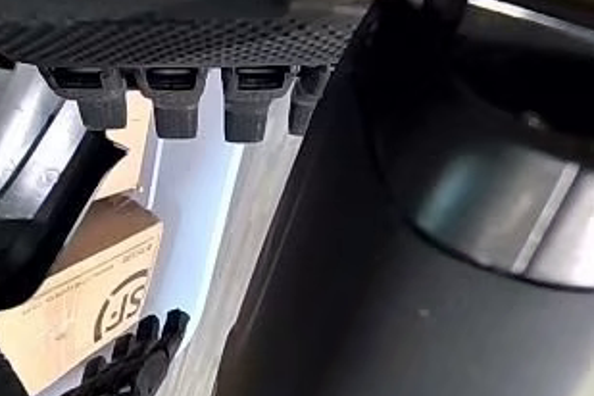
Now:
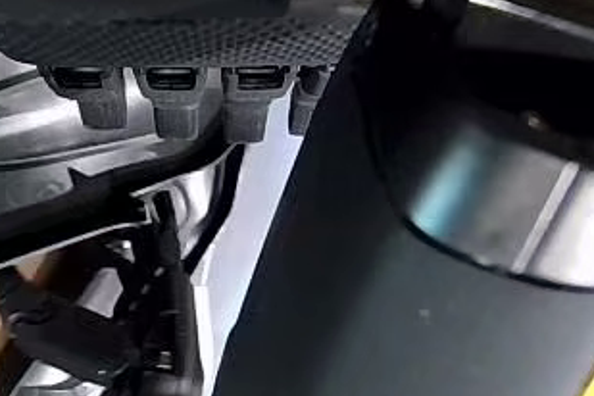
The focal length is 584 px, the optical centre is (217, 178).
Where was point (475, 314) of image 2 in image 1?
on the gripper
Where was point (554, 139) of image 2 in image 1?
on the gripper
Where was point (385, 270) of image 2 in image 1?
on the gripper
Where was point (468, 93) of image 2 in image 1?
on the gripper
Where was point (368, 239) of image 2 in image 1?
on the gripper
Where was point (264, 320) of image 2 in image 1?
on the gripper
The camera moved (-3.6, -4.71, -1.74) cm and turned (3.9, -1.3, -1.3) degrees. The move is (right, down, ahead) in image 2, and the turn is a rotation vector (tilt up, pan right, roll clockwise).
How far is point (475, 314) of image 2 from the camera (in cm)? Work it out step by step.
Match in image 1: it moves with the camera, so can't triangulate
Depth ≈ 5.6 cm
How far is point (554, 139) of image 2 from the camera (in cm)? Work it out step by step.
Match in image 1: it moves with the camera, so can't triangulate
Depth ≈ 4.9 cm
